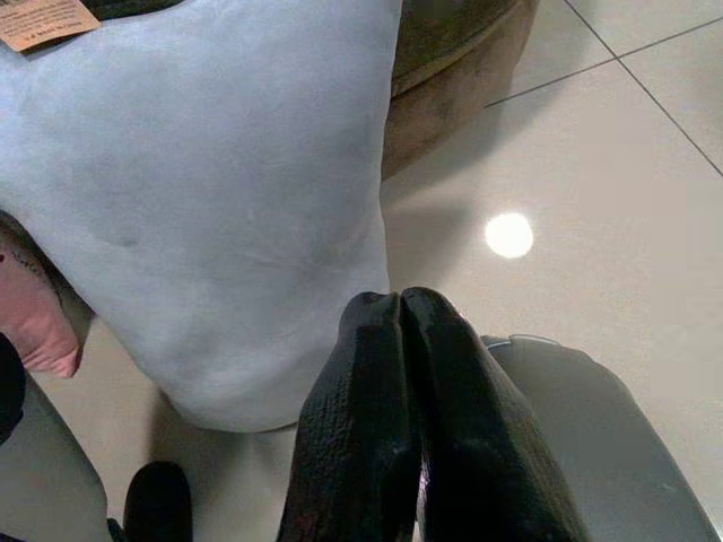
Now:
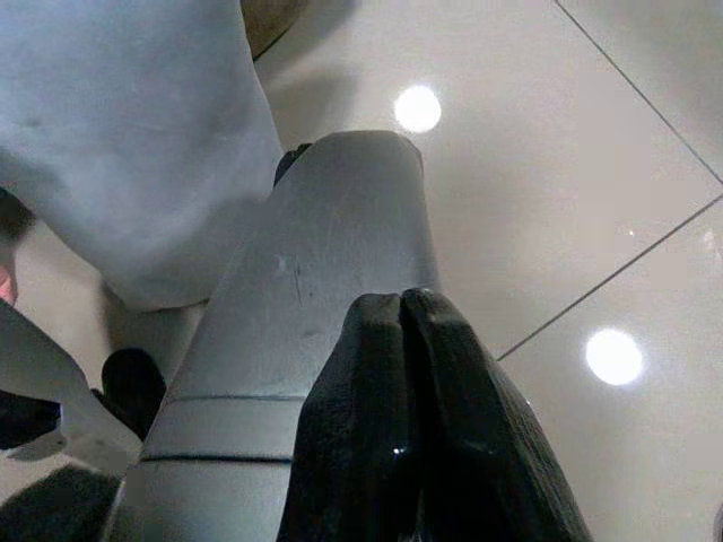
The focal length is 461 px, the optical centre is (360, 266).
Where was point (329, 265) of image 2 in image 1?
out of view
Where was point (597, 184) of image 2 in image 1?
out of view
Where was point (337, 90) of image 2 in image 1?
[458, 228]
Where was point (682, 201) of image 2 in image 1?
out of view
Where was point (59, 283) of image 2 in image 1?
[121, 368]
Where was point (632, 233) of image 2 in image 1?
out of view
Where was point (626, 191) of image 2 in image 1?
out of view
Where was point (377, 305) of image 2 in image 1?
on the gripper
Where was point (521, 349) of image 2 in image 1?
out of view
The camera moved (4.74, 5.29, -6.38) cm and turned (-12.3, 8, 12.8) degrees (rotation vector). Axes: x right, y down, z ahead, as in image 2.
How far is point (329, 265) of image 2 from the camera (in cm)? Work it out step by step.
In image 1: out of view, so can't triangulate
Estimated depth ≈ 13.2 cm
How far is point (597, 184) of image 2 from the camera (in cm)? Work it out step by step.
In image 1: out of view, so can't triangulate
Estimated depth ≈ 59.1 cm
